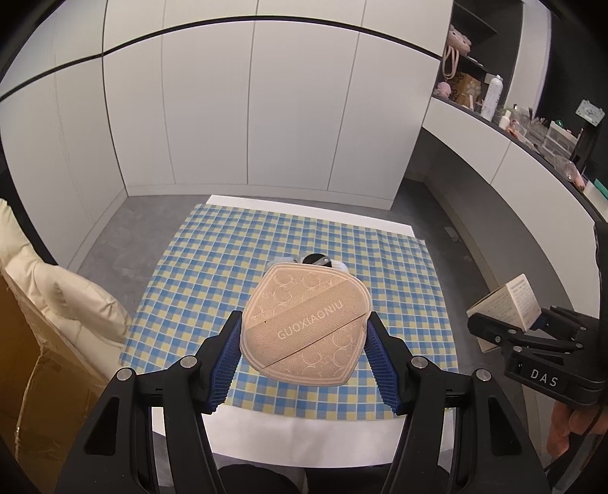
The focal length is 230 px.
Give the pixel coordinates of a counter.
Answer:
(493, 129)

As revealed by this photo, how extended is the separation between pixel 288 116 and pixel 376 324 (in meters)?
1.155

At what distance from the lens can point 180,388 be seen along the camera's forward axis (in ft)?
0.186

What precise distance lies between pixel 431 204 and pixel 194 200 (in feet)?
5.568

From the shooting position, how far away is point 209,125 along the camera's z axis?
100.2cm

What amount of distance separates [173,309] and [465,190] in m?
1.802

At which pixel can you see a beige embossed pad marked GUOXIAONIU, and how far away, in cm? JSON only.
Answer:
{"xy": [304, 304], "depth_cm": 10.9}

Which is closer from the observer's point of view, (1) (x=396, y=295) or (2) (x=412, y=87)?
(1) (x=396, y=295)

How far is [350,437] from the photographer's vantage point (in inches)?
9.71

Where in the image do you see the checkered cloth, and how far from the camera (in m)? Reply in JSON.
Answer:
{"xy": [213, 266], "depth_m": 0.417}

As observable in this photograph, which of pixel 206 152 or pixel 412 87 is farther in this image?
pixel 206 152

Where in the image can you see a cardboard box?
(23,372)

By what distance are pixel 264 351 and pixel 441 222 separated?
1.726 m

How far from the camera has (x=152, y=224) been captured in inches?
43.31

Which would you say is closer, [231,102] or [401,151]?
[231,102]

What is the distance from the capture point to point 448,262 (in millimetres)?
1191

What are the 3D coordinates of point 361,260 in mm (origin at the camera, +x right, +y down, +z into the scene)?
(121, 9, 473)

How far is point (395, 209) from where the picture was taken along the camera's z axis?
4.823 ft

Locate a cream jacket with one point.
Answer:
(57, 289)

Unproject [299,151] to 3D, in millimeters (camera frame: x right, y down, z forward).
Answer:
(-17, -554, 1146)

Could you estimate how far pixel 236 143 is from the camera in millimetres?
1089

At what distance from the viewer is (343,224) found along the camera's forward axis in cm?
54.6
